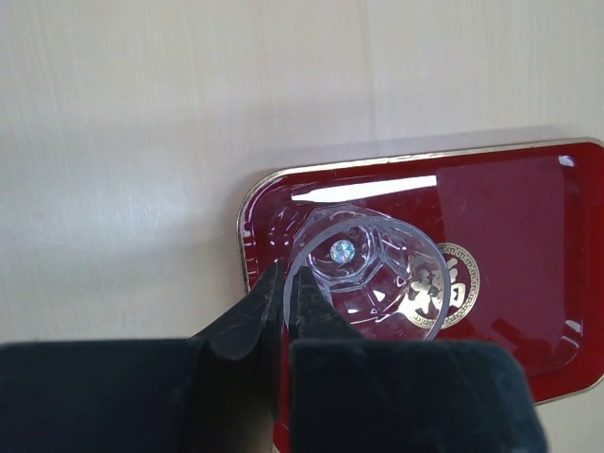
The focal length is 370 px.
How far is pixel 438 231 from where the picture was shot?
0.731 feet

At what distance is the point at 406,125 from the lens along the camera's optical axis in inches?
8.35

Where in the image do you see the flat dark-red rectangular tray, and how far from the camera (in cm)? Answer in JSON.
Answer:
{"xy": [514, 212], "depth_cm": 23.4}

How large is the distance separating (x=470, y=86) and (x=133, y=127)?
0.624 ft

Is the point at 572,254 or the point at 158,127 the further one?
the point at 572,254

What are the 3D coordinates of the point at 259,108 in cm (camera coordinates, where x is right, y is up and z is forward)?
(-2.4, 6.5, 19.2)

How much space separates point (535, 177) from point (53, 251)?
0.28 meters

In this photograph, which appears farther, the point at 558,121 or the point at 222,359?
the point at 558,121

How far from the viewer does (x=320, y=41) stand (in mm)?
195

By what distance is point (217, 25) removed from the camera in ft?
0.60

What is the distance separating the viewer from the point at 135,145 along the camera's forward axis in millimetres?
181

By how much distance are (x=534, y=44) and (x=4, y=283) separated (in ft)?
1.06

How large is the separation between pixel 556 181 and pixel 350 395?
0.27 meters

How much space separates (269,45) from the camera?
0.621ft

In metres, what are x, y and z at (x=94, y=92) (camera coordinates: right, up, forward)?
(-0.100, 0.067, 0.174)

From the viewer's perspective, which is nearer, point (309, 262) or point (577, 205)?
point (309, 262)

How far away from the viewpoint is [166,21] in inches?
6.98

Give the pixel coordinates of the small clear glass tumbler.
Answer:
[373, 269]

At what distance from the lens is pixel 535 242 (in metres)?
0.24
